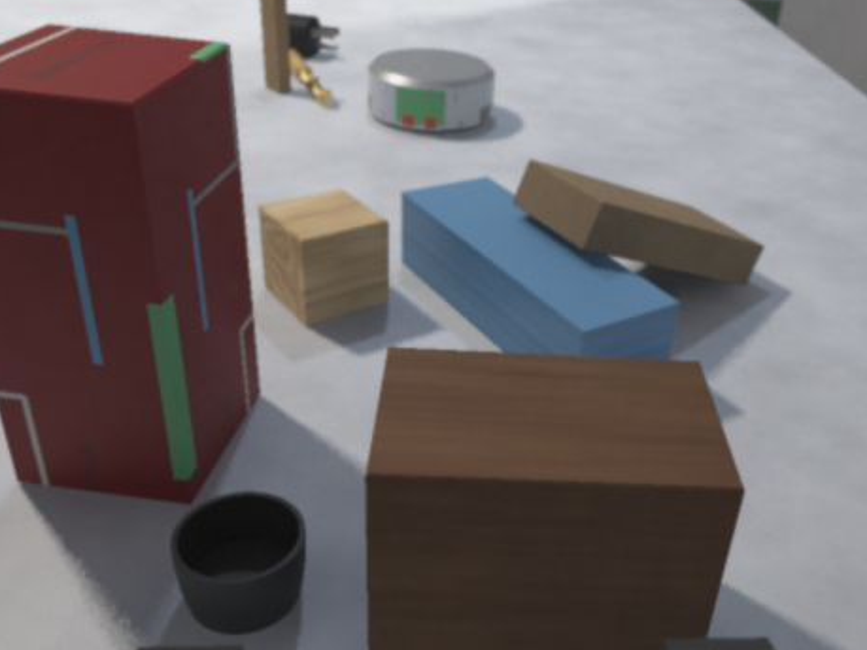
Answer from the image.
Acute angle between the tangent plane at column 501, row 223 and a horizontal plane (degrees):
0°
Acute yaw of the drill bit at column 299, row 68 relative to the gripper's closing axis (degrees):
64°
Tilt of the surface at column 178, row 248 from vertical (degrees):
0°
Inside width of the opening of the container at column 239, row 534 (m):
0.032 m
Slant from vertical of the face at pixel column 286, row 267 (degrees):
0°
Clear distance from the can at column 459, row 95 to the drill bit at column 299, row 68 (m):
0.024 m
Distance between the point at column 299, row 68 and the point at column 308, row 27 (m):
0.063 m
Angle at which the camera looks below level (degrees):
31°
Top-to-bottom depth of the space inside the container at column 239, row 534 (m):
0.016 m
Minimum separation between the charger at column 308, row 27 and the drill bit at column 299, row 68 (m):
0.012 m
